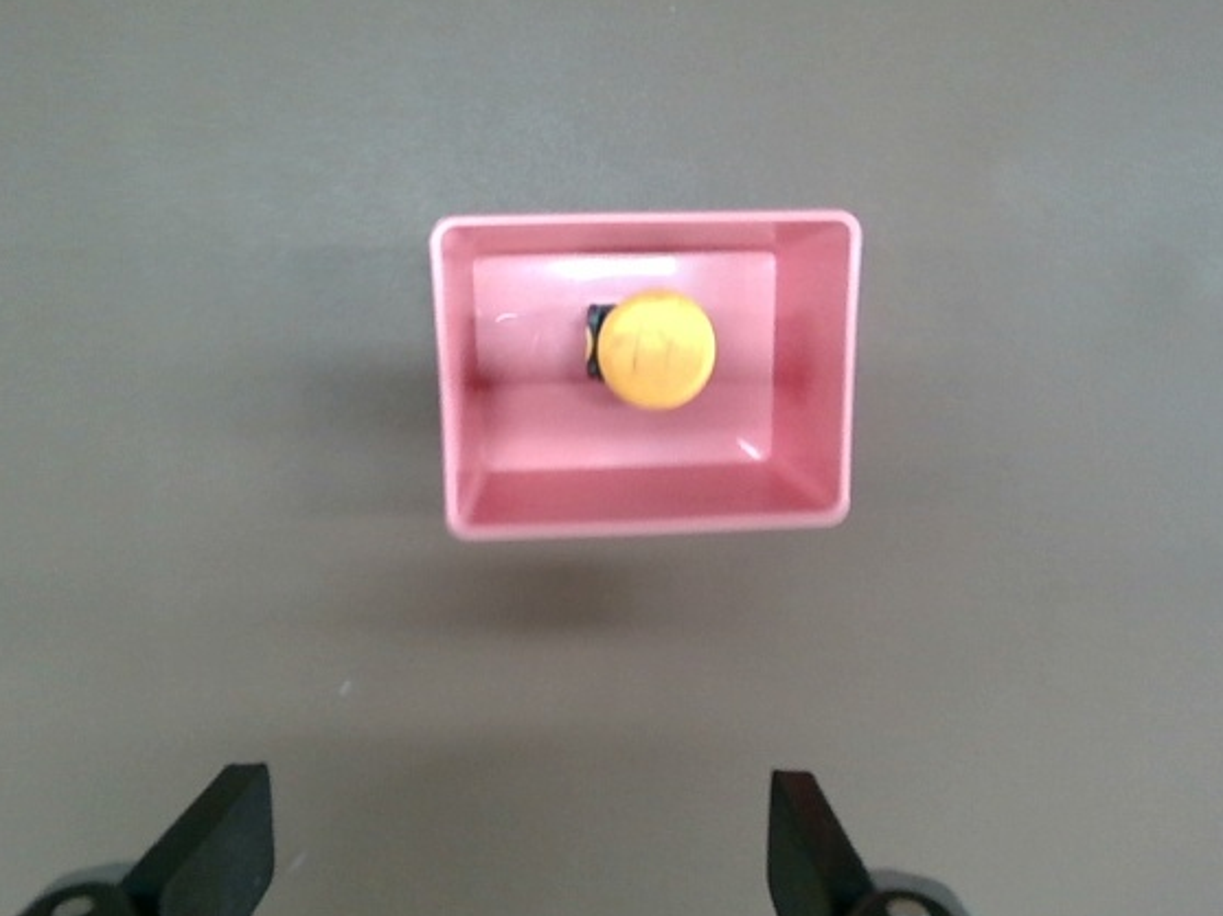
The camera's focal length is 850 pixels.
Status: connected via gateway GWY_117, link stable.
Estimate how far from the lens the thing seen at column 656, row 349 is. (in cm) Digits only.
27.5
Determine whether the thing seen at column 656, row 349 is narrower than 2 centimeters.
no
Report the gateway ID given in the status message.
GWY_117
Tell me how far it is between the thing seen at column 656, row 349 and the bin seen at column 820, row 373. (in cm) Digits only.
8.2
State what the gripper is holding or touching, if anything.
Nothing
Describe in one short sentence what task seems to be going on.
The gripper seems to be either picking an object from a container or has just placed it there.
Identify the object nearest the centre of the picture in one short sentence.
It is a round yellow-topped object with a small black part on its left side.
